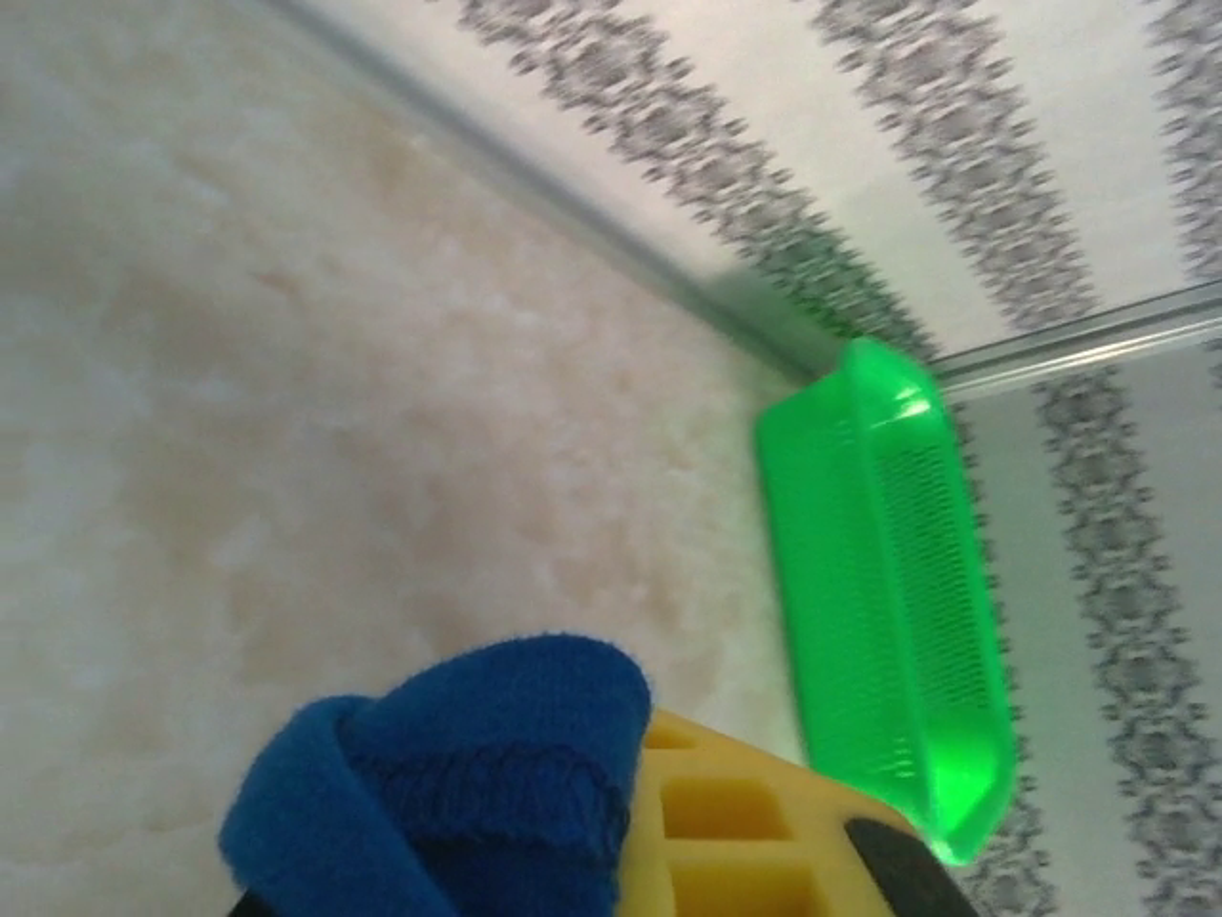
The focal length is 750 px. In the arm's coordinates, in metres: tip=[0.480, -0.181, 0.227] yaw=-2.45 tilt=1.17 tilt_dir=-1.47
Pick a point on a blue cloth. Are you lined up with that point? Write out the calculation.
Blue cloth: pixel (468, 793)
Spot straight below the gripper: (26, 764)
Offset right in the image ≈ -0.032 m, after correcting for the viewing angle (in raw pixels, the point is right of the landing spot)
Offset up in the image ≈ -0.007 m
Image right, in the arm's axes = (cos(yaw), sin(yaw)) = (cos(-2.45), sin(-2.45)) = (-0.770, -0.638)
Image up, in the arm's axes = (-sin(yaw), cos(yaw)) = (0.638, -0.770)
Move = offset right * image right + offset up * image up = -0.032 * (-0.770, -0.638) + (-0.007) * (0.638, -0.770) = (0.020, 0.026) m
Goal = tip + move = (0.480, -0.181) + (0.020, 0.026) = (0.500, -0.155) m
Length of the move = sqrt(0.020^2 + 0.026^2) = 0.033 m
Lined up (within 0.02 m)? 0.033 >= 0.02, so no
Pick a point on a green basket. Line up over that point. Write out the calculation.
Green basket: pixel (881, 568)
Spot straight below the gripper: (26, 764)
Offset right in the image ≈ 0.417 m
Offset up in the image ≈ 0.134 m
Image right, in the arm's axes = (cos(yaw), sin(yaw)) = (cos(-2.45), sin(-2.45)) = (-0.770, -0.638)
Image up, in the arm's axes = (-sin(yaw), cos(yaw)) = (0.638, -0.770)
Move = offset right * image right + offset up * image up = 0.417 * (-0.770, -0.638) + 0.134 * (0.638, -0.770) = (-0.236, -0.369) m
Goal = tip + move = (0.480, -0.181) + (-0.236, -0.369) = (0.244, -0.550) m
Length of the move = sqrt((-0.236)^2 + (-0.369)^2) = 0.438 m
Already lined up (within 0.02 m)? 0.438 >= 0.02, so no
